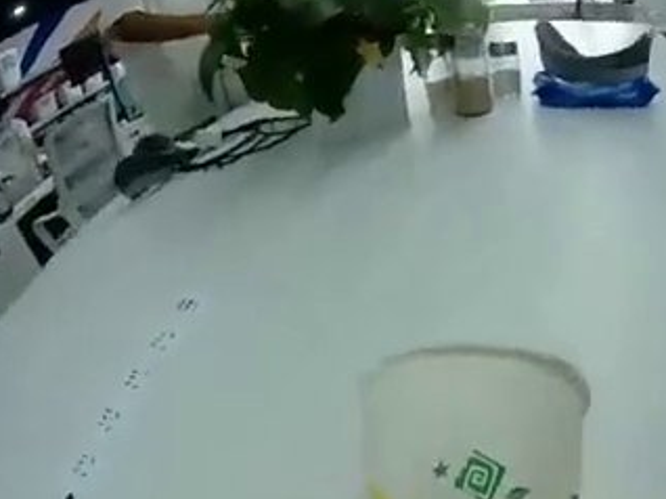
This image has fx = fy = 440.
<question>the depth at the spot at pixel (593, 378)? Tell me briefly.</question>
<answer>Estimated at 19.6 centimetres.</answer>
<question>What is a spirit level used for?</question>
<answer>A spirit level is used to check whether a surface is perfectly horizontal or vertical.</answer>
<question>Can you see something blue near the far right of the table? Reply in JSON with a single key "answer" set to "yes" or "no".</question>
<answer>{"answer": "yes"}</answer>
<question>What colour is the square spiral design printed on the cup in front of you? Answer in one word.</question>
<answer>Green</answer>
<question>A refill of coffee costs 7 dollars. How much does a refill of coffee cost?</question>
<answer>A refill of coffee costs 7 dollars.</answer>
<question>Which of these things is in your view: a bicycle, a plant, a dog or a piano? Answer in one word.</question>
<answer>Plant</answer>
